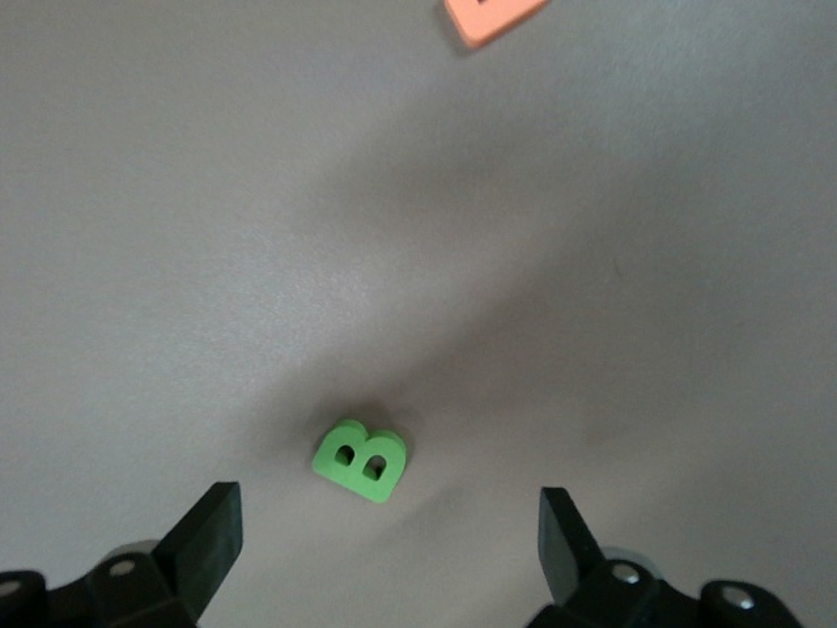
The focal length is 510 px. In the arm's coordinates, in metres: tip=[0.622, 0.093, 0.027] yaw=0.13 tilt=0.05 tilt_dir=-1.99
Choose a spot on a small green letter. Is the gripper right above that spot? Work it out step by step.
Small green letter: at (361, 461)
Going straight down, the gripper lands at: (396, 478)
Gap right in the image ~ -0.013 m
Gap up in the image ~ 0.008 m
Image right, in the arm's axes = (cos(yaw), sin(yaw)) = (cos(0.13), sin(0.13)) = (0.992, 0.130)
Image up, in the arm's axes = (-sin(yaw), cos(yaw)) = (-0.130, 0.992)
Move = gap right * image right + gap up * image up = -0.013 * (0.992, 0.130) + 0.008 * (-0.130, 0.992) = (-0.014, 0.006) m
New position = tip + move = (0.622, 0.093) + (-0.014, 0.006) = (0.608, 0.099) m
Length of the move = sqrt((-0.014)**2 + 0.006**2) = 0.015 m
Lined up (within 0.02 m)? 0.015 < 0.02, so yes
